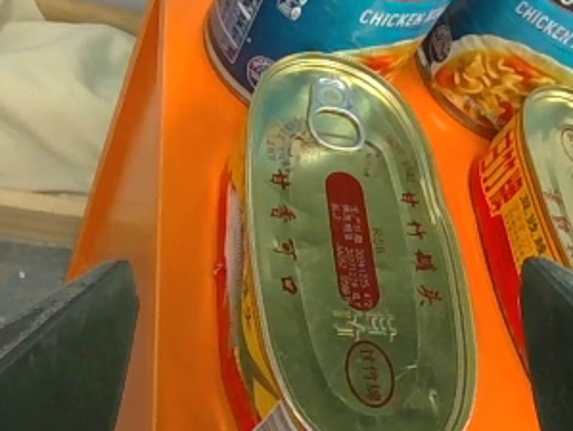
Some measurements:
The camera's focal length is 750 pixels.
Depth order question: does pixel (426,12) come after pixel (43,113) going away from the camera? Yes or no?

No

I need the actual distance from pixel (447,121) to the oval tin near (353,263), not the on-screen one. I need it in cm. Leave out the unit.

13.8

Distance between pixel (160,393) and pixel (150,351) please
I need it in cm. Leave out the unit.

1.5

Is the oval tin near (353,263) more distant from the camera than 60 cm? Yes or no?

No

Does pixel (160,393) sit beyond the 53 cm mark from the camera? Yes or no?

No

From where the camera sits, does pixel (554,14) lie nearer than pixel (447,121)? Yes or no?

Yes

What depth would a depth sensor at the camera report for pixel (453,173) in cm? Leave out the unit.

32.2

